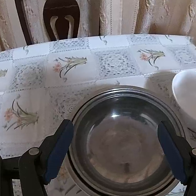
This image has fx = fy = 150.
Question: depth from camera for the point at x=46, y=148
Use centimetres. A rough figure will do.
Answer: 8

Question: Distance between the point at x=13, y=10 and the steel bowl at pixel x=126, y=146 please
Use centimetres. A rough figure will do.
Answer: 67

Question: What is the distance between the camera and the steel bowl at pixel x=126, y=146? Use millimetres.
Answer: 211

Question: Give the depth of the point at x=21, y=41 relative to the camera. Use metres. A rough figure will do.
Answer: 0.62

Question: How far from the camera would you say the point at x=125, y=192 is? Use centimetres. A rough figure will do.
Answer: 14

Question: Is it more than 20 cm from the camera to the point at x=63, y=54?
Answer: yes

